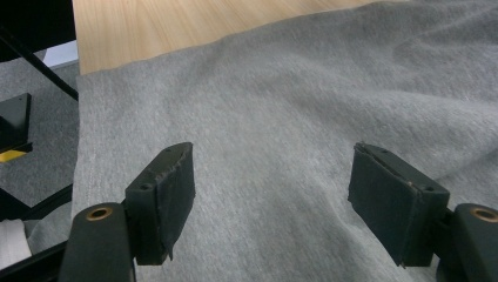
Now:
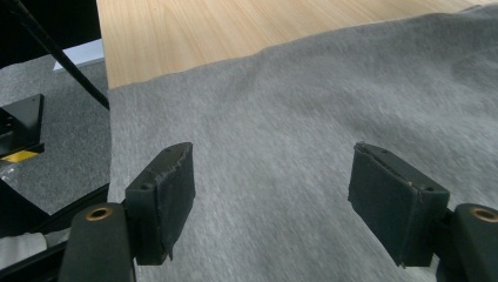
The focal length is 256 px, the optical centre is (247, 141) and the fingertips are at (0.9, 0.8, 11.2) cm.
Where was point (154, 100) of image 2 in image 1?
[120, 85]
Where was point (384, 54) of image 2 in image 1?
[334, 39]
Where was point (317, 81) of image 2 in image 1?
[269, 64]
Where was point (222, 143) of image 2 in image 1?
[182, 124]
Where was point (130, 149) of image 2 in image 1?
[97, 130]
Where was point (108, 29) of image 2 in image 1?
[82, 21]
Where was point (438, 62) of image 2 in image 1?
[382, 46]
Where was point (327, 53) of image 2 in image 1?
[282, 39]
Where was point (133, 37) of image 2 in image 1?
[105, 27]
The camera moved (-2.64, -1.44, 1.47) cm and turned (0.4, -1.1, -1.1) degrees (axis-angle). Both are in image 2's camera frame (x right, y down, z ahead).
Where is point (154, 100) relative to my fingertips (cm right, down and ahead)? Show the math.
Match in image 1: (120, 85)
Lens distortion: small
Without the rotation = (120, 85) rotated by (-0.4, 1.1, 1.1) degrees = (127, 85)
Disparity in x = 127 - 154 = -27 px
Pixels from centre = 127 - 247 = -120 px
Depth = (focal length × move right - pixels from centre × move ahead) / disparity = (256 × (-2.64) - (-120) × 1.47) / (-27) = (-675.84 - (-176.4)) / (-27) = -499.44 / (-27) = 18.5 cm
Right of the camera = (x - centre x) × depth / focal length = (154 - 247) × 18.5 / 256 = -6.7 cm
Down from the camera = (y - centre y) × depth / focal length = (100 - 141) × 18.5 / 256 = -3.0 cm
Offset = (right, down, depth) - fingertips = (-6.7, -3.0, 18.5) - (0.9, 0.8, 11.2) = (-7.6, -3.8, 7.3) cm
Between the fingers? no
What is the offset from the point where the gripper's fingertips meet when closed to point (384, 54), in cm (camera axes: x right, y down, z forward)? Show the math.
Match in image 1: (334, 39)
Lens distortion: small
Without the rotation = (334, 39) rotated by (-0.4, 1.1, 1.1) degrees = (341, 42)
Disparity in x = 341 - 384 = -43 px
Pixels from centre = 341 - 247 = 94 px
Depth = (focal length × move right - pixels from centre × move ahead) / disparity = (256 × (-2.64) - 94 × 1.47) / (-43) = (-675.84 - 138.18) / (-43) = -814.02 / (-43) = 18.9 cm
Right of the camera = (x - centre x) × depth / focal length = (384 - 247) × 18.9 / 256 = 10.1 cm
Down from the camera = (y - centre y) × depth / focal length = (54 - 141) × 18.9 / 256 = -6.4 cm
Offset = (right, down, depth) - fingertips = (10.1, -6.4, 18.9) - (0.9, 0.8, 11.2) = (9.2, -7.2, 7.7) cm
Between the fingers? no
